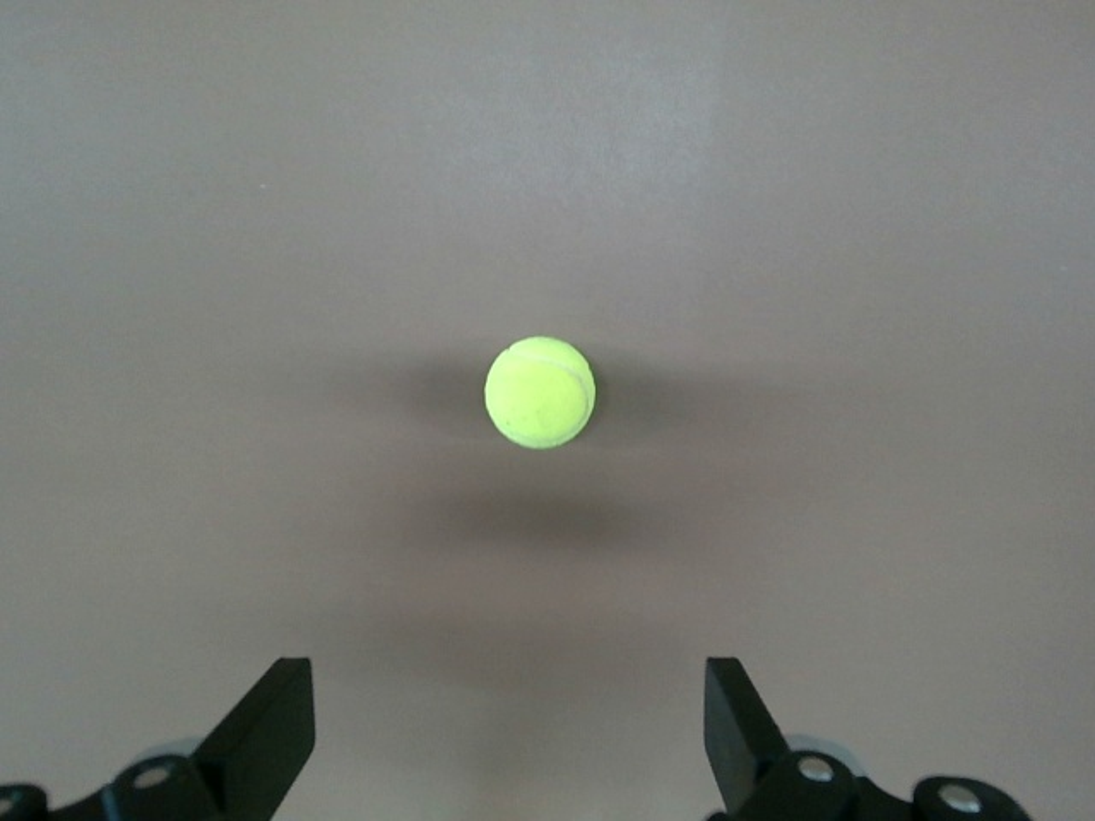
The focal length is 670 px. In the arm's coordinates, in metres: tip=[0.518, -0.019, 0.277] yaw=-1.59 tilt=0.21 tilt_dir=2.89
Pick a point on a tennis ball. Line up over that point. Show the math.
Tennis ball: pixel (538, 392)
Going straight down, the gripper lands at: (553, 414)
Offset right in the image ≈ -0.008 m
Offset up in the image ≈ 0.013 m
Image right, in the arm's axes = (cos(yaw), sin(yaw)) = (cos(-1.59), sin(-1.59)) = (-0.019, -1.000)
Image up, in the arm's axes = (-sin(yaw), cos(yaw)) = (1.000, -0.019)
Move = offset right × image right + offset up × image up = -0.008 × (-0.019, -1.000) + 0.013 × (1.000, -0.019) = (0.013, 0.008) m
Goal = tip + move = (0.518, -0.019) + (0.013, 0.008) = (0.531, -0.011) m
Distance to move = √(0.013² + 0.008²) = 0.015 m
Lined up before the move (within 0.02 m)? 0.015 < 0.02, so yes
